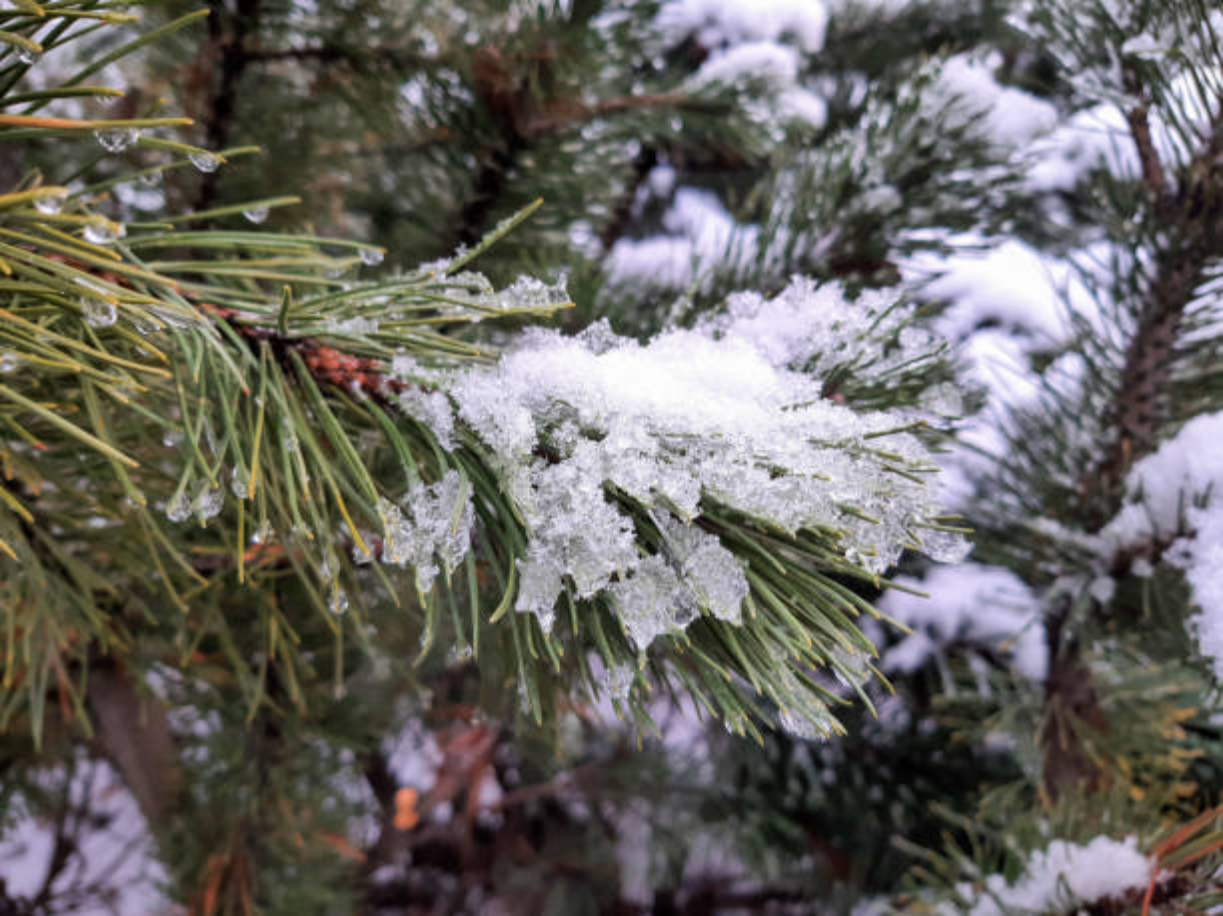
The clump of snow at 698,453: how wide?
Answer:
approximately 0.056 m
